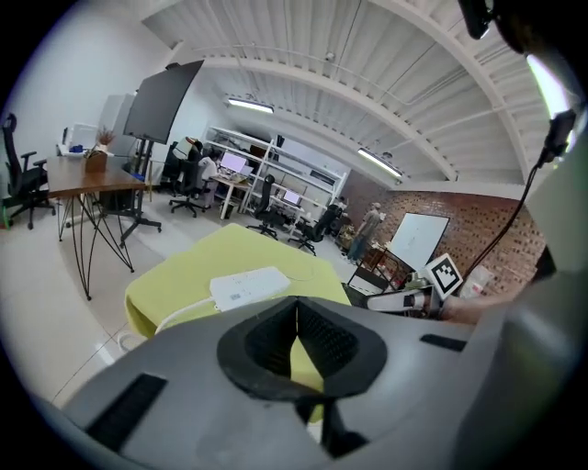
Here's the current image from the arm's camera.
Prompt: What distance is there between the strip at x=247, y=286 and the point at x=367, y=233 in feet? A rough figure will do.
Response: 12 ft

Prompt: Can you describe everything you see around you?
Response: I'm in a bright room with white walls, a ribbed white ceiling and a brick wall on one side. In front of my gripper is a table with a yellow-green cover and a white power strip on it. Further back there are desks with monitors, black office chairs, a large dark screen on a stand, a whiteboard and a person standing in a cap.

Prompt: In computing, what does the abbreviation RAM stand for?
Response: Random access memory

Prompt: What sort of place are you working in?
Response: I'm in an office or lab-like workspace with desks, monitors and office chairs.

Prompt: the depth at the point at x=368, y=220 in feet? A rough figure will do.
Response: 11 ft

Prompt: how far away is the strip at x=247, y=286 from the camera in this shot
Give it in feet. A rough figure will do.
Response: 1 ft

